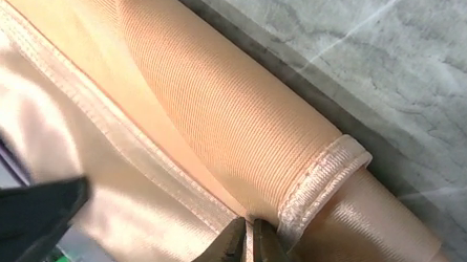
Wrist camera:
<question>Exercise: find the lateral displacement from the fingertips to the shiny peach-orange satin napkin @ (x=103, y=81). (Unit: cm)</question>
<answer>Something like 5.4 cm left.</answer>
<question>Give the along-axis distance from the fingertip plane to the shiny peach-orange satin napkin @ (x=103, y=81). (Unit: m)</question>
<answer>0.043 m in the pointing direction.</answer>
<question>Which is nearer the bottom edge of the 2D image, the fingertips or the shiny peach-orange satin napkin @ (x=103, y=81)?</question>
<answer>The fingertips are nearer the bottom of the 2D image than the shiny peach-orange satin napkin @ (x=103, y=81).</answer>
